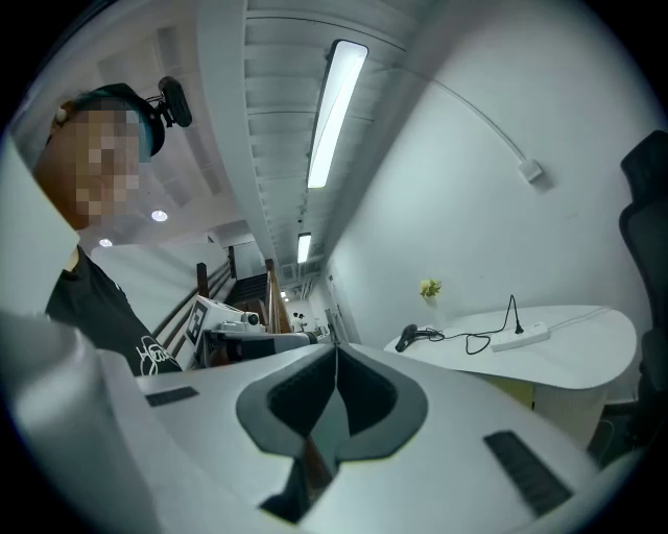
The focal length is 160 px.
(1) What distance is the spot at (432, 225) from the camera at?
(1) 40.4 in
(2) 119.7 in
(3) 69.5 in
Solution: (1) 40.4 in
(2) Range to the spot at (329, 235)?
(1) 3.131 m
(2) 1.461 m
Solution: (1) 3.131 m
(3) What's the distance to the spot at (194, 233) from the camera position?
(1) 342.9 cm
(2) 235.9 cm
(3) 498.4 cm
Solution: (1) 342.9 cm
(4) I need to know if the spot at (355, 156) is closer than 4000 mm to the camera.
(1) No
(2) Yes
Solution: (2) Yes
